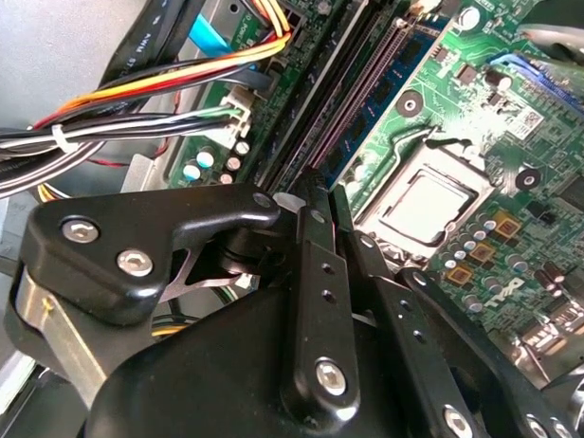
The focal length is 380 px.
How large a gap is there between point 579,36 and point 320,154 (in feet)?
0.322

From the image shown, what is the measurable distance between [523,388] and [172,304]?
20.5 centimetres

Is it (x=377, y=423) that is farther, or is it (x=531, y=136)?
(x=531, y=136)

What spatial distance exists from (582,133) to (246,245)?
0.166 m

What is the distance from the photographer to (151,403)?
55 mm

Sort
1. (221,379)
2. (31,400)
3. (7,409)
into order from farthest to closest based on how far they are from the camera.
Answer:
(31,400)
(7,409)
(221,379)

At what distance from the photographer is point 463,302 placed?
0.228 metres

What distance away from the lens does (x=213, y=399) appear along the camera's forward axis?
60 mm

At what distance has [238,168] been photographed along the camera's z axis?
173mm

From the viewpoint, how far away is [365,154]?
17.8 cm

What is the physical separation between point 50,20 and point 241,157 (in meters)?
0.103

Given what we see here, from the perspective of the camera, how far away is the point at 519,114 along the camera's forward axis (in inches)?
6.60

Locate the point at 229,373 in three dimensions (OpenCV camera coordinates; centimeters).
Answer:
(-1.1, 2.7, 6.6)

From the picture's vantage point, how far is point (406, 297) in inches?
3.94

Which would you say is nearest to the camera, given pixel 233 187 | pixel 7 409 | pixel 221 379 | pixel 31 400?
pixel 221 379

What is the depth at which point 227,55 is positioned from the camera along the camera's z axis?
118mm

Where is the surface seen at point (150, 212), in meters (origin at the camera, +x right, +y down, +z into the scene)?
(-0.033, -0.001, 0.088)

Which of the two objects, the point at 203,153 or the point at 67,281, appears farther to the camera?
the point at 203,153

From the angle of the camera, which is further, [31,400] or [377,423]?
[31,400]

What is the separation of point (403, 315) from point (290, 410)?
4.0 cm

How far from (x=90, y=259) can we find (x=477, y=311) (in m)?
0.218

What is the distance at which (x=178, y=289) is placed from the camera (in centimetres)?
9.9

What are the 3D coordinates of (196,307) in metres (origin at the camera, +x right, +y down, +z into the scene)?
(-0.063, 0.058, 0.246)
